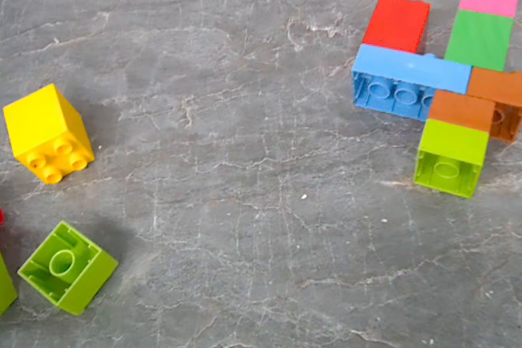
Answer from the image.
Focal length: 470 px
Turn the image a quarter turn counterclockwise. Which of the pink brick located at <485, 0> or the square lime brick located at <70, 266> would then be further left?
The pink brick
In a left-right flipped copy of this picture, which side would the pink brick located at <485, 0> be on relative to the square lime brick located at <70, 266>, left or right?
Left
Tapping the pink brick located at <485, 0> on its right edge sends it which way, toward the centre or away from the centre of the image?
Toward the centre
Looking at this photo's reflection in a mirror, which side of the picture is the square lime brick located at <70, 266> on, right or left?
Right
